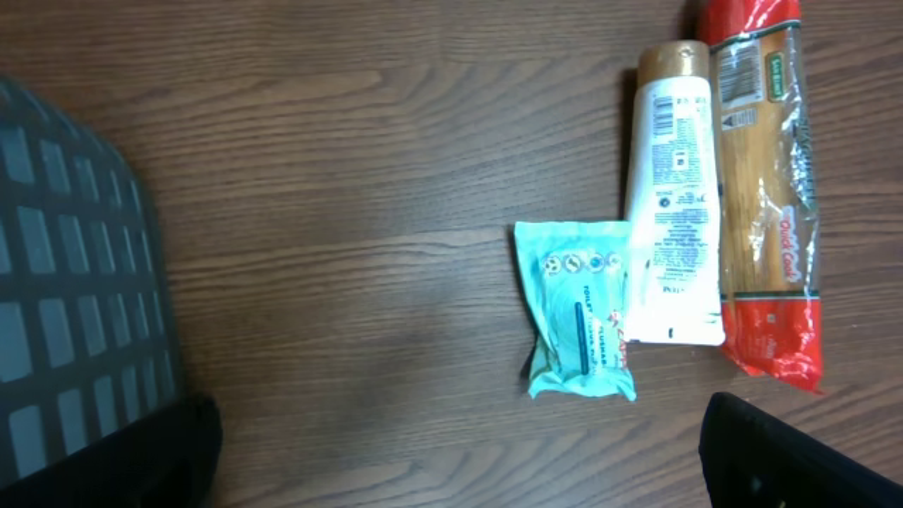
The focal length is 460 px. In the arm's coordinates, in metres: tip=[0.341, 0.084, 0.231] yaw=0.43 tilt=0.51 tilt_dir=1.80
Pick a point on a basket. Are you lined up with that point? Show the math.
Basket: at (71, 268)
Going straight down, the gripper lands at: (415, 316)
Offset right in the picture ≈ -0.155 m
Offset up in the picture ≈ 0.031 m
Picture right, in the arm's axes = (cos(yaw), sin(yaw)) = (cos(0.43), sin(0.43)) = (0.909, 0.417)
Picture up, in the arm's axes = (-sin(yaw), cos(yaw)) = (-0.417, 0.909)
Move = offset right × picture right + offset up × picture up = -0.155 × (0.909, 0.417) + 0.031 × (-0.417, 0.909) = (-0.154, -0.036) m
Goal = tip + move = (0.341, 0.084) + (-0.154, -0.036) = (0.187, 0.048) m
Distance to move = √((-0.154)² + (-0.036)²) = 0.158 m
Lined up (within 0.02 m)? 0.158 ≥ 0.02, so no
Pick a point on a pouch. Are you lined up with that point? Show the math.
Pouch: at (579, 311)
Going straight down, the gripper lands at: (415, 316)
Offset right in the picture ≈ 0.112 m
Offset up in the picture ≈ 0.006 m
Picture right, in the arm's axes = (cos(yaw), sin(yaw)) = (cos(0.43), sin(0.43)) = (0.909, 0.417)
Picture up, in the arm's axes = (-sin(yaw), cos(yaw)) = (-0.417, 0.909)
Move = offset right × picture right + offset up × picture up = 0.112 × (0.909, 0.417) + 0.006 × (-0.417, 0.909) = (0.099, 0.052) m
Goal = tip + move = (0.341, 0.084) + (0.099, 0.052) = (0.440, 0.136) m
Distance to move = √(0.099² + 0.052²) = 0.112 m
Lined up (within 0.02 m)? 0.112 ≥ 0.02, so no
